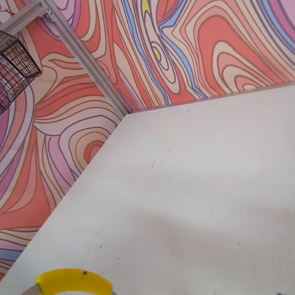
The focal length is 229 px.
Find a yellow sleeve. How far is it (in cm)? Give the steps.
Pixel: (73, 283)
Edges: (35, 282), (112, 285)
Span in the image = √((112 − 35)² + (285 − 282)²) = 77 px
Real span ≈ 6.1 cm
Distance from the camera = focal length × real span ÷ span in the image = 229 × 6.1 ÷ 77 = 18.1 cm
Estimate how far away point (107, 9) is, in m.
0.595
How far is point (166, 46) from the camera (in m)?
0.582
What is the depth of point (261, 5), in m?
0.413
